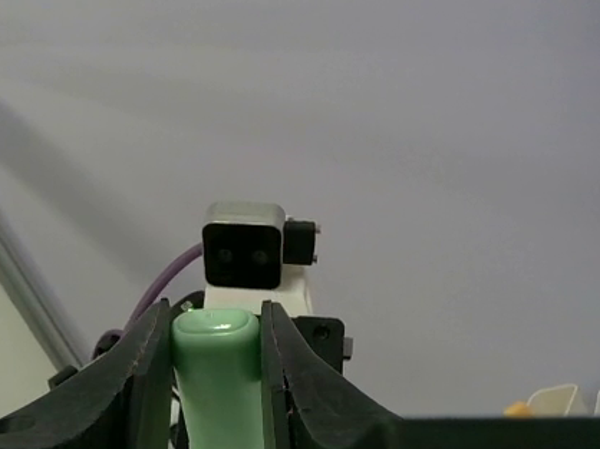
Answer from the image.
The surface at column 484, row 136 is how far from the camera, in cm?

68.5 cm

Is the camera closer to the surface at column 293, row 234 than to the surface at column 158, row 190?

Yes

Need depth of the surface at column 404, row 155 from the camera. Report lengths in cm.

70.1 cm

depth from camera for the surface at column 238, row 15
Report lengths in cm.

68.2 cm

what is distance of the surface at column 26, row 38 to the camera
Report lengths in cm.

71.3 cm

